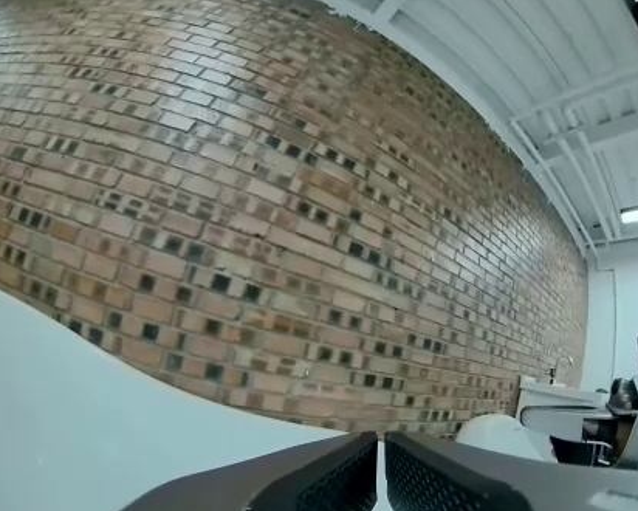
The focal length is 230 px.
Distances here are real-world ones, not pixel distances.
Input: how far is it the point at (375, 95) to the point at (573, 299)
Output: 2.541 metres
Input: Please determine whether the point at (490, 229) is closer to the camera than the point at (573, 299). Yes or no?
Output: yes
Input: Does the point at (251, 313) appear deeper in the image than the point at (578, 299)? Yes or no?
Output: no
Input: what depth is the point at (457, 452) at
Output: 0.056 metres
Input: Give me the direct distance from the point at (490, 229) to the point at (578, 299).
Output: 1.902 metres
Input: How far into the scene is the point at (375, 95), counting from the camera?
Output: 0.988 metres
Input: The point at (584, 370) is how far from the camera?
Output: 1.389 metres
